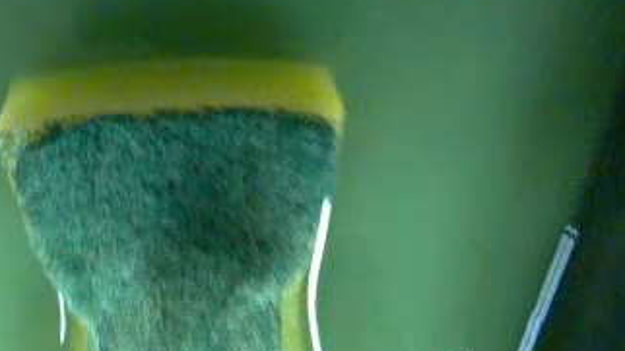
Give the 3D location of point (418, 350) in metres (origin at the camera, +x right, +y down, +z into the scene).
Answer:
(0.023, 0.039, 0.145)

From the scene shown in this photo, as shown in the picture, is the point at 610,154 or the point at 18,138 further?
the point at 610,154

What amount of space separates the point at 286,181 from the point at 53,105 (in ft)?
0.13

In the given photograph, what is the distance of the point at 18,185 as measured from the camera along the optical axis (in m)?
0.09

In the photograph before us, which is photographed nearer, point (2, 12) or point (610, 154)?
point (2, 12)

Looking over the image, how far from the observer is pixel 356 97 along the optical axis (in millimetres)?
118

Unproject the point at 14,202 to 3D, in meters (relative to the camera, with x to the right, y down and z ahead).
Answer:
(-0.059, 0.005, 0.117)

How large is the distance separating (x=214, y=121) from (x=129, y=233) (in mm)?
22

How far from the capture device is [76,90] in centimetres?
10.2

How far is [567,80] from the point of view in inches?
4.77

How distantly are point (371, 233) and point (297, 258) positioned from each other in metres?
0.03

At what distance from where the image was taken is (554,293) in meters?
0.14

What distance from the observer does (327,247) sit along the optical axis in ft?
0.43

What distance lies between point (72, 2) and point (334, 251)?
0.226 ft

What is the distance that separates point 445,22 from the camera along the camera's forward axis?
11.4 cm

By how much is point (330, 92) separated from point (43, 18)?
2.01 inches

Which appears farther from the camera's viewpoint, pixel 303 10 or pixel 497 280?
pixel 497 280

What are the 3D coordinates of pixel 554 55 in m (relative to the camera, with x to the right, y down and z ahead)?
(0.041, -0.021, 0.119)

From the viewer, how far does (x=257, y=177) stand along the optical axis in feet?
0.32

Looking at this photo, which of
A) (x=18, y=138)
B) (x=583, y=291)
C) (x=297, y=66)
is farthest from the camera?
(x=583, y=291)

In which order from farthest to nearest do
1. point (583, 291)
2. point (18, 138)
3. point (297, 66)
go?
1. point (583, 291)
2. point (297, 66)
3. point (18, 138)

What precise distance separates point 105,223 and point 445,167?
66 mm

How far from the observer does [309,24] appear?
0.11 meters
